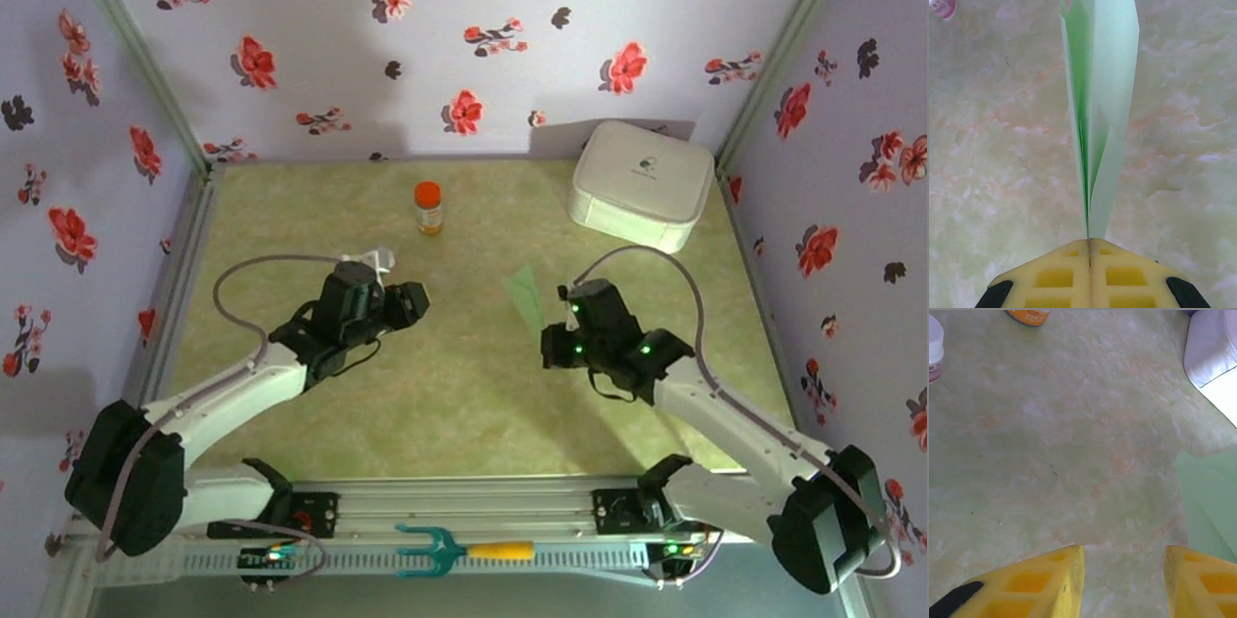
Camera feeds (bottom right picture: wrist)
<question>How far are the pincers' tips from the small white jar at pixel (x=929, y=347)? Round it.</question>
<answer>about 7 inches</answer>
